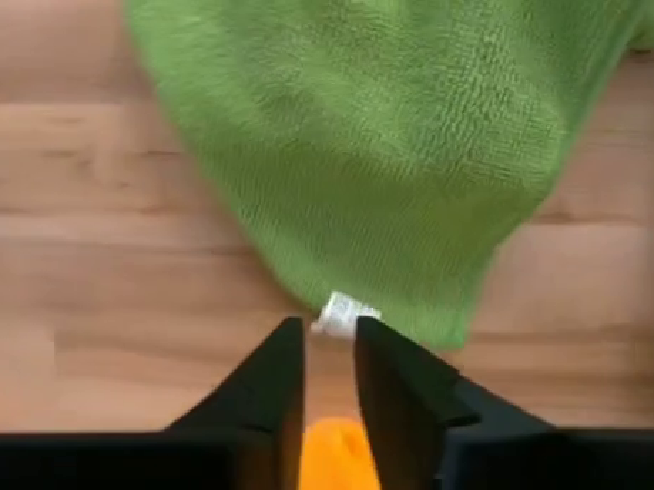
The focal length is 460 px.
Query: What is the two-direction offset between the gripper axis and the green cloth at column 378, row 116? Use centimetres. A rough figure will do.
Result: right by 2, up by 5
Query: Along the gripper's forward direction, how far do the fingertips have left to the green cloth at column 378, row 116? Use centimetres. A rough figure will do. Just the number.
Result: 7
Query: Which way is the orange cloth at column 336, row 485 from the hand, and how far along each of the hand's axes? Use centimetres. A rough figure will do.
Result: right by 1, down by 8, forward by 3
